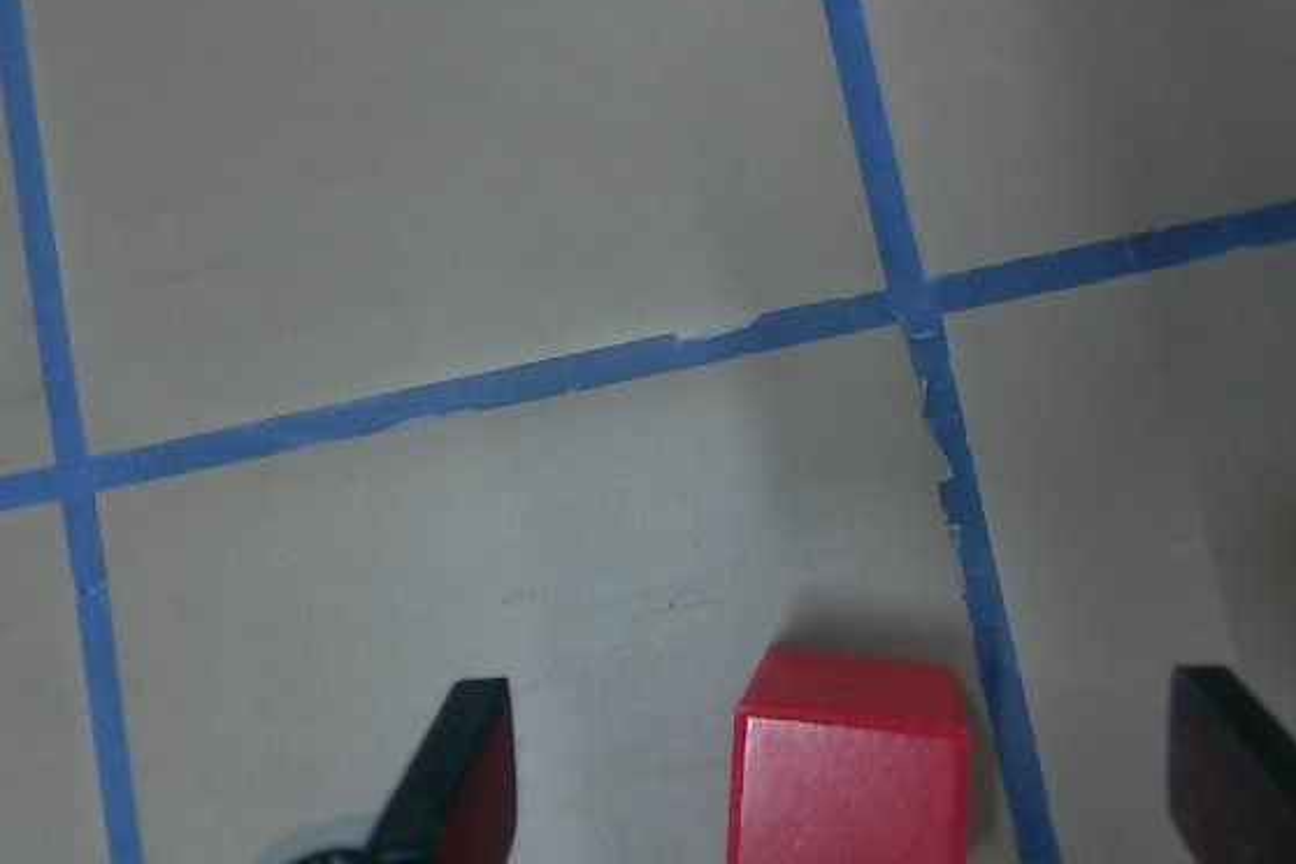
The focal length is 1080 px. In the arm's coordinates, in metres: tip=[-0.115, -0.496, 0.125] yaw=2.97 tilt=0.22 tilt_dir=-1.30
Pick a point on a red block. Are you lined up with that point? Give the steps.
Red block: pixel (848, 746)
Where the gripper would land: (845, 573)
Gap right in the image ≈ 0.001 m
Gap up in the image ≈ -0.027 m
Image right, in the arm's axes = (cos(yaw), sin(yaw)) = (cos(2.97), sin(2.97)) = (-0.985, 0.171)
Image up, in the arm's axes = (-sin(yaw), cos(yaw)) = (-0.171, -0.985)
Move = gap right × image right + gap up × image up = 0.001 × (-0.985, 0.171) + (-0.027) × (-0.171, -0.985) = (0.004, 0.027) m
New position = tip + move = (-0.115, -0.496) + (0.004, 0.027) = (-0.111, -0.469) m
Length of the move = √(0.004² + 0.027²) = 0.027 m
Lined up (within 0.02 m)? 0.027 ≥ 0.02, so no
